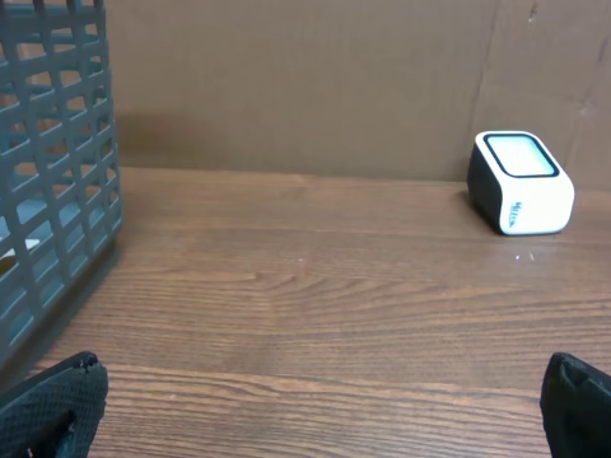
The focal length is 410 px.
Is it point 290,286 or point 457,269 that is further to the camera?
point 457,269

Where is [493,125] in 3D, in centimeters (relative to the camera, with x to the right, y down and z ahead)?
(26.5, -14.6, 57.2)

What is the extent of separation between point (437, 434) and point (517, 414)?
0.200 ft

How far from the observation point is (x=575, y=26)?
500 millimetres

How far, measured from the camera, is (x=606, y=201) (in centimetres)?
55.9

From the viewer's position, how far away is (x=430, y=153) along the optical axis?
1.982 feet

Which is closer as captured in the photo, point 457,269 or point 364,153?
point 457,269

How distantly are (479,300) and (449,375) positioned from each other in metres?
0.100

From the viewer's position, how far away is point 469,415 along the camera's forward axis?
0.900 ft

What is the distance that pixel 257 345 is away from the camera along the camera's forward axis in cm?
32.9

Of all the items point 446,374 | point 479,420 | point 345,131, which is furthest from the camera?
point 345,131

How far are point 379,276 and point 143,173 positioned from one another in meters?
0.407

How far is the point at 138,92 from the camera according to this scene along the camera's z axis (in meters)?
0.620

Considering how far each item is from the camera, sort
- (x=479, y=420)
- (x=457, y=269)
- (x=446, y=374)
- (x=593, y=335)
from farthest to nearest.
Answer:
(x=457, y=269) → (x=593, y=335) → (x=446, y=374) → (x=479, y=420)

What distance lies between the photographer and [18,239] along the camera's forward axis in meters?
0.259

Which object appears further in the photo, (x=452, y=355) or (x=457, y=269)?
(x=457, y=269)

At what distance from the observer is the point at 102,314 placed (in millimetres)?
358

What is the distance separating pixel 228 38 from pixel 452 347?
1.578 feet

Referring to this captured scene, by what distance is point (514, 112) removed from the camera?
0.560 metres

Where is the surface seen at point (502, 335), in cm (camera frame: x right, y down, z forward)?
(16.5, 8.9, 33.9)

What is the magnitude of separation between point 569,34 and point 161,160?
60.3 centimetres

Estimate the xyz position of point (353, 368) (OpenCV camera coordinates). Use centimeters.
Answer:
(3.6, 10.5, 31.0)

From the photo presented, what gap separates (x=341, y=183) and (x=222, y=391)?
1.232ft
